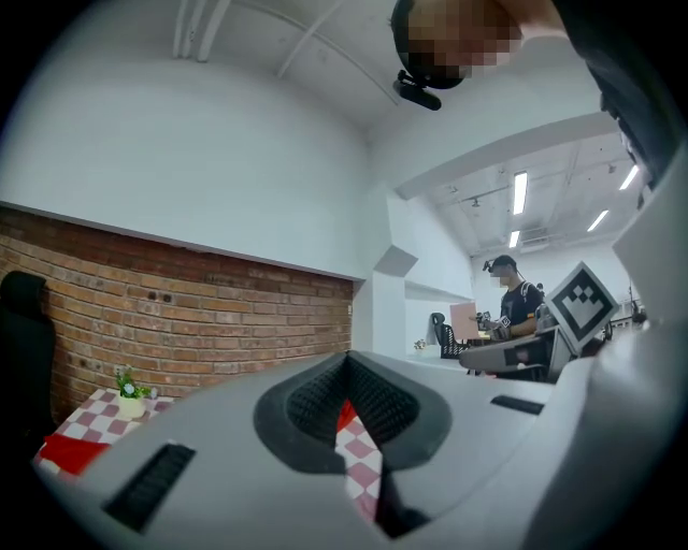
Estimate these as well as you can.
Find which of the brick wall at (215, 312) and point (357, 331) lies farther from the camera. Point (357, 331)
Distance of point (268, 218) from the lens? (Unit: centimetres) 70.5 centimetres
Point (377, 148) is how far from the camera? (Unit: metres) 1.342 metres
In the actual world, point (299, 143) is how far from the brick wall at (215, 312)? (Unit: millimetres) 1106 millimetres
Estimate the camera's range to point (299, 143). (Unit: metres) 0.877 metres
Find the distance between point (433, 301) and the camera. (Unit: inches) 89.8 inches
